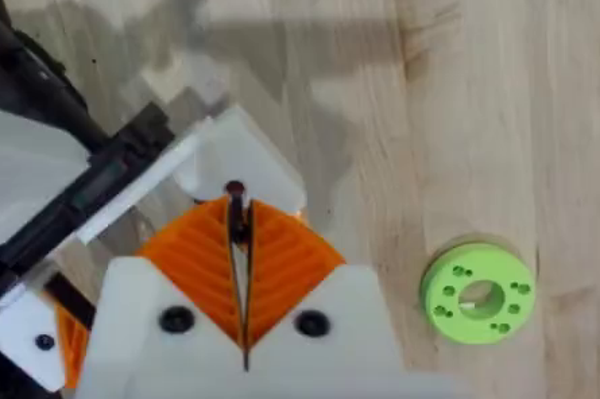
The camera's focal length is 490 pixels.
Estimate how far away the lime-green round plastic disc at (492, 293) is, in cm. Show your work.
Real size ≈ 9.1 cm
Edge pixels: (422, 293), (534, 293)
Size in pixels = 534 - 422 = 112 px
Depth = focal length * real size / size in pixels = 490 * 9.1 / 112 = 39.8 cm
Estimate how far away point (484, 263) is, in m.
0.399
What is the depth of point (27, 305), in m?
0.246
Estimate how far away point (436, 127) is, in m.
0.390
